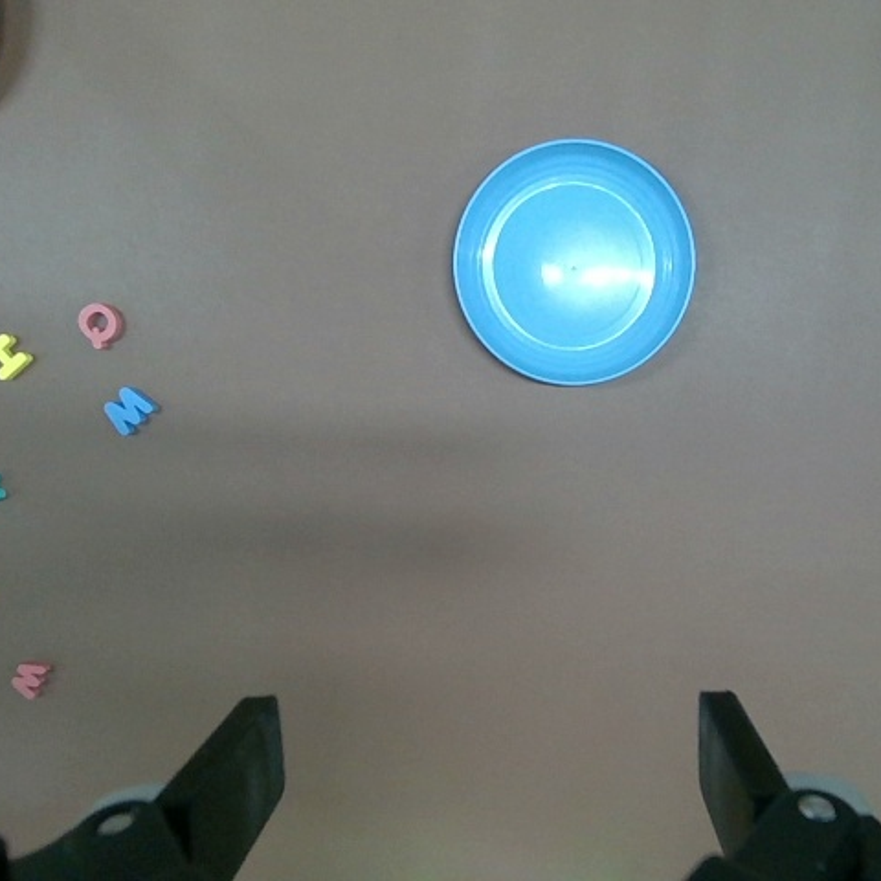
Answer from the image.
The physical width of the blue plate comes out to 0.196 metres.
